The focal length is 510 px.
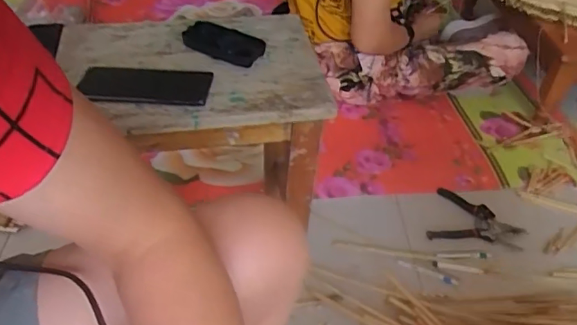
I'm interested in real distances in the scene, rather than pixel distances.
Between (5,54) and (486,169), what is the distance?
3.802 ft

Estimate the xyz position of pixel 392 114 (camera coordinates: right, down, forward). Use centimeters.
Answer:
(27.7, -12.7, 134.7)

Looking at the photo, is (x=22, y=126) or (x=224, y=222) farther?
(x=224, y=222)

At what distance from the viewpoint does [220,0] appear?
1683 millimetres

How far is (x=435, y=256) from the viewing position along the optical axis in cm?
100.2

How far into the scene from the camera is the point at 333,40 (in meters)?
1.222

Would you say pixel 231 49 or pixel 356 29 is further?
pixel 356 29

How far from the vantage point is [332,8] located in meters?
1.214

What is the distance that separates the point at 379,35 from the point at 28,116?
45.53 inches

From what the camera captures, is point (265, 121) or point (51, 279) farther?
point (265, 121)

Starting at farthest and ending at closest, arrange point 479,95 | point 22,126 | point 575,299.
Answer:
point 479,95 > point 575,299 > point 22,126

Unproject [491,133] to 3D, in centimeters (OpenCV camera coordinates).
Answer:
(52.4, -7.6, 131.3)

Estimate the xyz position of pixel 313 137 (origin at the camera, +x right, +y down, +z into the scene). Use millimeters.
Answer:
(33, -32, 658)

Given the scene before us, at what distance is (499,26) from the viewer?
1.490m

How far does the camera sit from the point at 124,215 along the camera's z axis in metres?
0.327

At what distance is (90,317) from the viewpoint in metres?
0.437

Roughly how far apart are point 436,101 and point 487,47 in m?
0.206

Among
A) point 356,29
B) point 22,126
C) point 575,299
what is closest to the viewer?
point 22,126

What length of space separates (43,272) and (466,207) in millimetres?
902

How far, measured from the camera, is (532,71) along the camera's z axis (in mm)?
1431

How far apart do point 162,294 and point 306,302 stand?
23.91 inches

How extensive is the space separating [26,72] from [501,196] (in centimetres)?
109.1

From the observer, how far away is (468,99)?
4.661ft
